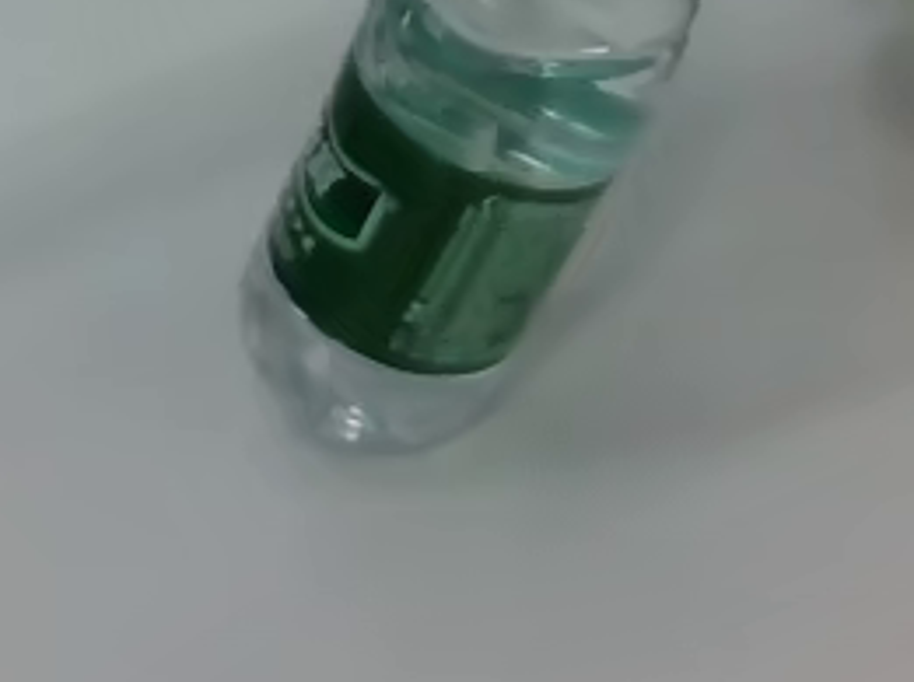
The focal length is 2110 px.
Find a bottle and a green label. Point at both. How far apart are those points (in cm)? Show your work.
Bottle: at (520, 43), depth ≈ 39.7 cm
Green label: at (418, 260), depth ≈ 42.0 cm
Gap in the image plane ≈ 4.6 cm
Depth gap = 42.0 − 39.7 = 2.3 cm
Total distance = √(gap in the image plane² + depth gap²) = √(4.6² + 2.3²) = 5.1 cm
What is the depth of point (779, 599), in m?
0.398
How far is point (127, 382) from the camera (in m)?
0.507
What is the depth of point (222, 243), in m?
0.548
